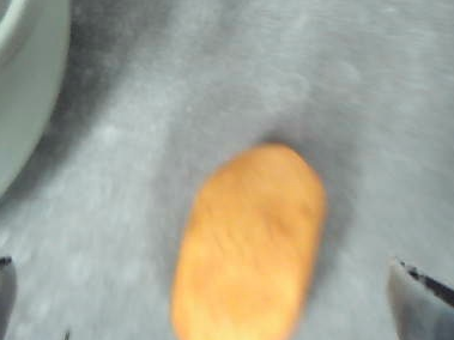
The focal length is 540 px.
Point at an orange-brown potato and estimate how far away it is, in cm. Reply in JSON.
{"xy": [253, 232], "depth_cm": 20.2}
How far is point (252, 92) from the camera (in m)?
0.27
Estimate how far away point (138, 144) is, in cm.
26.9
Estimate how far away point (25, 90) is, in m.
0.22
